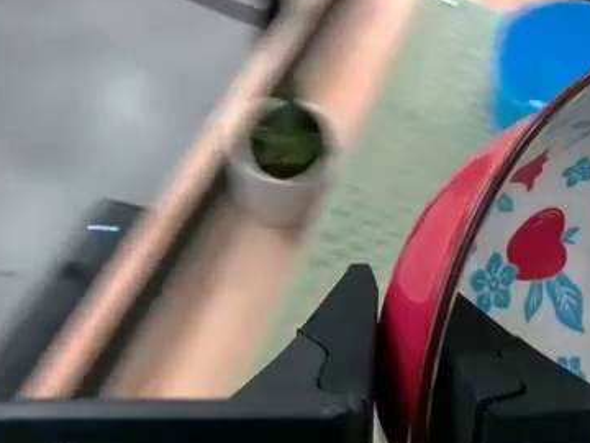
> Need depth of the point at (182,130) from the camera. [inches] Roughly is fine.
Around 58 in.
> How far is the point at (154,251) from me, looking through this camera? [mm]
Depth: 412 mm.
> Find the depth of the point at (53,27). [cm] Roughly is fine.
Its depth is about 159 cm.
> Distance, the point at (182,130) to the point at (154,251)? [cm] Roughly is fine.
It's about 111 cm.
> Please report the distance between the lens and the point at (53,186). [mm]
Its depth is about 1377 mm.
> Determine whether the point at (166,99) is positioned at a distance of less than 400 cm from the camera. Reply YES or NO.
YES
